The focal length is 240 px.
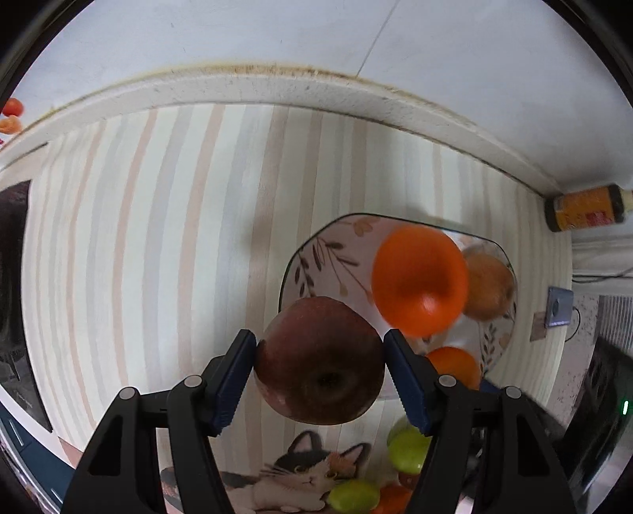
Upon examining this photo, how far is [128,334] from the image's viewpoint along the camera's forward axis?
174 millimetres

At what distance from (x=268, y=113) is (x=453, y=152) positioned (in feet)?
0.71

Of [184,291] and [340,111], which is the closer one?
[184,291]

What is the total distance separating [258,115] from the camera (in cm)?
19.6

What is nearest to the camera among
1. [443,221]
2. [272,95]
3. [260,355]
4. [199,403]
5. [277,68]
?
[199,403]

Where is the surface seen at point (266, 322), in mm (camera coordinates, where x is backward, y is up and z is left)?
(-199, -46, 44)

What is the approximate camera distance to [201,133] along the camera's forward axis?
0.613ft

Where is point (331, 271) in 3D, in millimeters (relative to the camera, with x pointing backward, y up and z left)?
(-199, -3, -11)

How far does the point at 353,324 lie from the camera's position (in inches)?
3.98

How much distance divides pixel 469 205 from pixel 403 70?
16.9 centimetres

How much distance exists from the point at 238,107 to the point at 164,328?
22.3 centimetres

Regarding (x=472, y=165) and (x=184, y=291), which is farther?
(x=472, y=165)

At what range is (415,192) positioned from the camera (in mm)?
225

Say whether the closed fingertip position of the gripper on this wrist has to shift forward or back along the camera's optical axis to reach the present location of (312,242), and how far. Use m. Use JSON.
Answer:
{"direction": "forward", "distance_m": 0.048}

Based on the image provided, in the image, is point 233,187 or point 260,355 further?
point 233,187

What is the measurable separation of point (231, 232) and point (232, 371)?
5.40 inches

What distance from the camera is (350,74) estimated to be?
16.5 centimetres

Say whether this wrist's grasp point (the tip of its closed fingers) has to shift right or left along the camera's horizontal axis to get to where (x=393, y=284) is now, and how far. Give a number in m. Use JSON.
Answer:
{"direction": "right", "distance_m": 0.051}

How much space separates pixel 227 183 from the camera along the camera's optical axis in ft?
0.63

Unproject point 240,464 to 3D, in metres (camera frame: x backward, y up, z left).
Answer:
(-0.191, -0.214, 0.085)

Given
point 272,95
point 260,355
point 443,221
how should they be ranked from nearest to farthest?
point 260,355 < point 272,95 < point 443,221

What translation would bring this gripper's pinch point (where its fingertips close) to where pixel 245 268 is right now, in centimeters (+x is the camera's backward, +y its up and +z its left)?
(-6.6, 3.5, 6.0)

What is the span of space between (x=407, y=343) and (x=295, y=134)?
0.660ft

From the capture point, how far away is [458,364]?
0.475ft

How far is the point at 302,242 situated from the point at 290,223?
0.02 meters

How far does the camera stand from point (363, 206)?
0.21 meters

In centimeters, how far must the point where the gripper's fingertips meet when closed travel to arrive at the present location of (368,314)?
8.8
